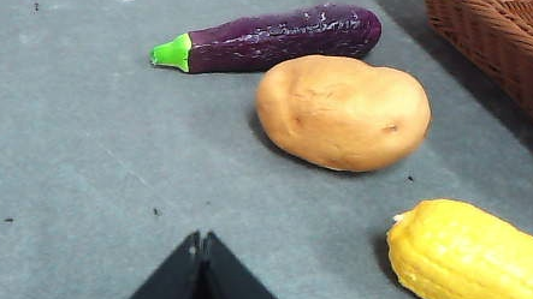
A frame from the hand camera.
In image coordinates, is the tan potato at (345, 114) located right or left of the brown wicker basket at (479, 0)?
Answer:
left
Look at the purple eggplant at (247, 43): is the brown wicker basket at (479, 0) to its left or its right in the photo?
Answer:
right
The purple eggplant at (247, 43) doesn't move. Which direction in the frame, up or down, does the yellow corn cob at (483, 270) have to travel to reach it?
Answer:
up
